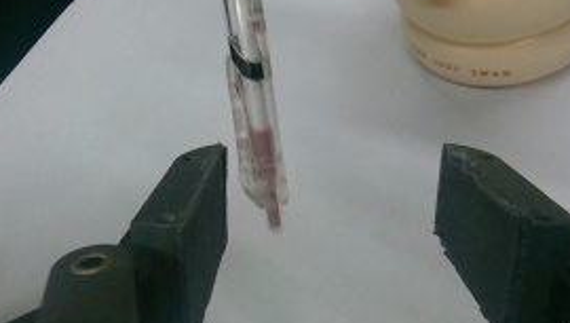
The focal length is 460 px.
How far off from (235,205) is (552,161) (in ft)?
0.525

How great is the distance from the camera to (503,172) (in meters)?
0.087

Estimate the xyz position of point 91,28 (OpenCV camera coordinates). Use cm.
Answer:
(-17.7, -12.2, 42.0)

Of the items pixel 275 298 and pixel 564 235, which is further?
pixel 275 298

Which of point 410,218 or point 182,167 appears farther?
point 410,218

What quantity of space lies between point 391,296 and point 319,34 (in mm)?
175

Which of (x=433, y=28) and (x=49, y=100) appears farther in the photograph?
(x=49, y=100)

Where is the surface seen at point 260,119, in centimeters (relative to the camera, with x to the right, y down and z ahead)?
(-0.7, -1.3, 13.8)

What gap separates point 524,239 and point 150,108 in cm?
29.7

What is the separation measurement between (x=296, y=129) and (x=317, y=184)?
0.041m

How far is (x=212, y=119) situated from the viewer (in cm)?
30.1

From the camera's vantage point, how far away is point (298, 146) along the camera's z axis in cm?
26.2

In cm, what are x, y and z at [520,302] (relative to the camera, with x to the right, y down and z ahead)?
(3.8, 2.3, 7.4)

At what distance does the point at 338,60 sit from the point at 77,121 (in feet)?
0.696

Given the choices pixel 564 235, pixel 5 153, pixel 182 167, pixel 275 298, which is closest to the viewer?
pixel 564 235

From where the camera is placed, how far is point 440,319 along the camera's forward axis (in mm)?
190

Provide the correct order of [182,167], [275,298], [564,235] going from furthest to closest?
[275,298] > [182,167] > [564,235]

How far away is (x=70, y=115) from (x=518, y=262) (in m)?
0.364

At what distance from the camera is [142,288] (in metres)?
0.072

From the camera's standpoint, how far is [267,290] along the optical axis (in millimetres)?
228

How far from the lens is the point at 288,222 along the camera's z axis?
0.791 feet

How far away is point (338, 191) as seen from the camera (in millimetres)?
239

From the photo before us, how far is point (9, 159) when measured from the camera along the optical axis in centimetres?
37.1
